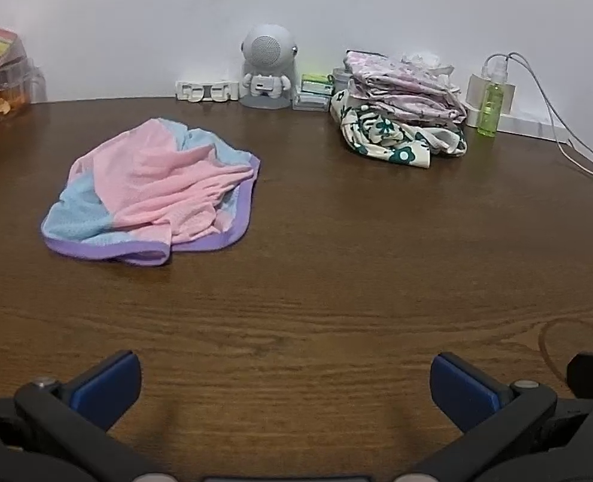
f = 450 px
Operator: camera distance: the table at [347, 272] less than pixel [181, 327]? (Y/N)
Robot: N.
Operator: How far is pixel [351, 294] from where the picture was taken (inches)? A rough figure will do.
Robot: 12 inches.
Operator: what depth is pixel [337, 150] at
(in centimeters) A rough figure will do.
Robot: 53 centimeters.
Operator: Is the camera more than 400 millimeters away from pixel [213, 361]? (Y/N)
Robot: N.
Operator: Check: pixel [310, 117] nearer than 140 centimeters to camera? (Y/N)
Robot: Y.
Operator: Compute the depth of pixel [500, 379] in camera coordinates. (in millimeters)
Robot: 238 millimeters.
